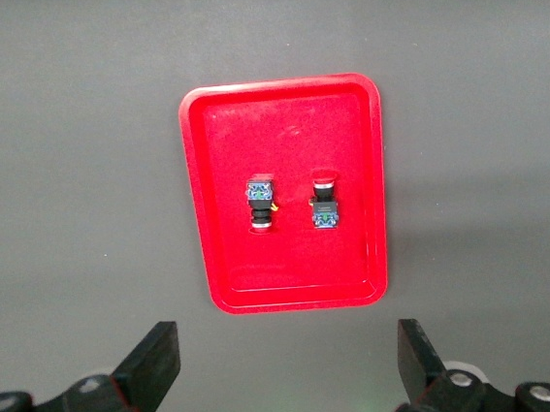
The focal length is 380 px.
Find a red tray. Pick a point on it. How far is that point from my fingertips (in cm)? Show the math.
Where the fingertips would meet: pixel (289, 344), depth: about 16.4 cm
Red tray: pixel (291, 141), depth: about 53.1 cm
Forward = object depth - fingertip depth = 53.1 - 16.4 = 36.7 cm
Right of the fingertips: about -2.1 cm
Down from the fingertips: about -14.9 cm
Distance = sqrt(forward^2 + right^2 + down^2) = sqrt(36.7^2 + (-2.1)^2 + (-14.9)^2) = 39.7 cm
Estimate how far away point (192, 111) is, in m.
0.502
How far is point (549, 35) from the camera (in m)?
0.490
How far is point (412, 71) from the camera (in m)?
0.504
